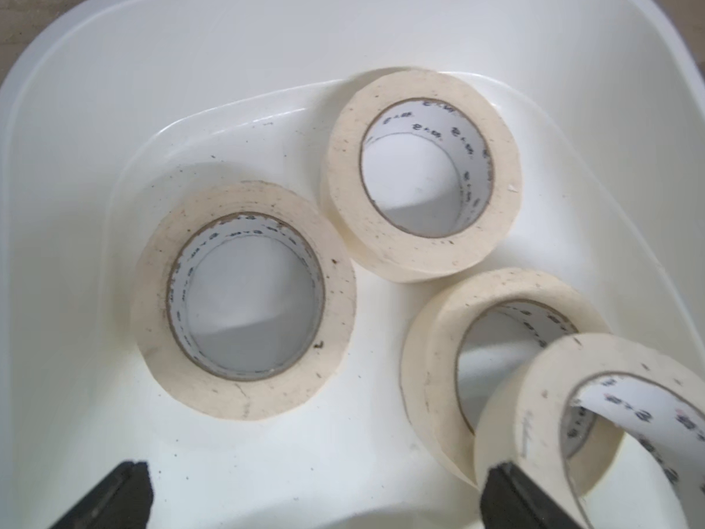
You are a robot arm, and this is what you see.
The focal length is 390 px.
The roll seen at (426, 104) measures 117 millimeters across.
